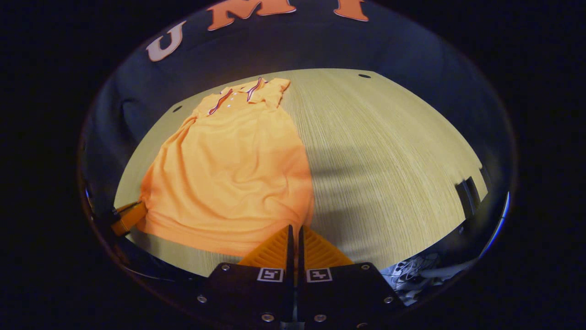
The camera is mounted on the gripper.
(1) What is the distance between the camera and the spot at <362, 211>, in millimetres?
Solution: 141 mm.
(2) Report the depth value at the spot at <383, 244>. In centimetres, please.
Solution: 11.4 cm.
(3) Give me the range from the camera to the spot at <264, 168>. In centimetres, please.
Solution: 18.5 cm.
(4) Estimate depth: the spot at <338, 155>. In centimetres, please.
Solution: 19.0 cm.
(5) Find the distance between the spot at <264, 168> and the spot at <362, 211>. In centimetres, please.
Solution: 13.0 cm.
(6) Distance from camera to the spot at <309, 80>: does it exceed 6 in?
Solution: Yes.
